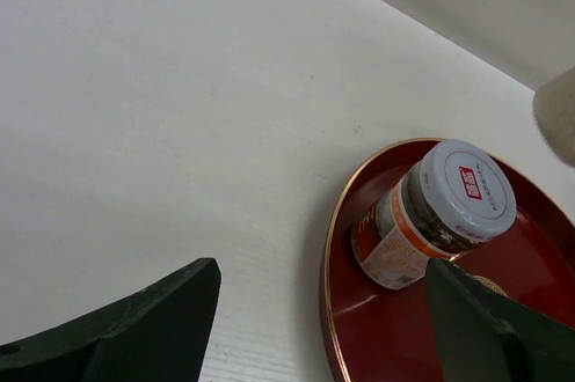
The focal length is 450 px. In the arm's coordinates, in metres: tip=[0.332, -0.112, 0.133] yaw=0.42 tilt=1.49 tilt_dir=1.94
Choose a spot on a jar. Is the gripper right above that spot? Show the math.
Jar: at (452, 203)
Spot straight below the gripper: (212, 361)
Error right in the picture ≈ 0.086 m
Error up in the picture ≈ 0.069 m
Picture right, in the arm's axes = (cos(yaw), sin(yaw)) = (cos(0.42), sin(0.42)) = (0.913, 0.408)
Picture up, in the arm's axes = (-sin(yaw), cos(yaw)) = (-0.408, 0.913)
Move = error right × picture right + error up × picture up = 0.086 × (0.913, 0.408) + 0.069 × (-0.408, 0.913) = (0.050, 0.098) m
Goal = tip + move = (0.332, -0.112) + (0.050, 0.098) = (0.382, -0.014) m
Length of the move = √(0.050² + 0.098²) = 0.110 m
Lined up (within 0.02 m)? 0.110 ≥ 0.02, so no
